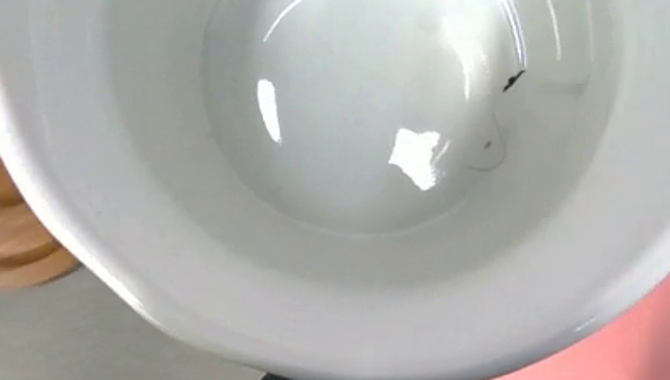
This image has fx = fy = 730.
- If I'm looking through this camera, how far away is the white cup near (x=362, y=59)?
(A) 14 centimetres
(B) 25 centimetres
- A
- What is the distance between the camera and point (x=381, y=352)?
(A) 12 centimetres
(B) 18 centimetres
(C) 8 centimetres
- C
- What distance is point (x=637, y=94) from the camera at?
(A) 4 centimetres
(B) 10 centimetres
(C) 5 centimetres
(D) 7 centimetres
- B
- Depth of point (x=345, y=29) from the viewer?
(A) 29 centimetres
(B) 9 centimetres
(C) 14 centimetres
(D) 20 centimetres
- C
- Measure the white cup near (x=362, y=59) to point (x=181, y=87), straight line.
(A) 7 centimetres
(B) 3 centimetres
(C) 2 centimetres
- B
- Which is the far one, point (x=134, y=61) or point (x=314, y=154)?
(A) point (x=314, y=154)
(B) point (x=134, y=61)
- A
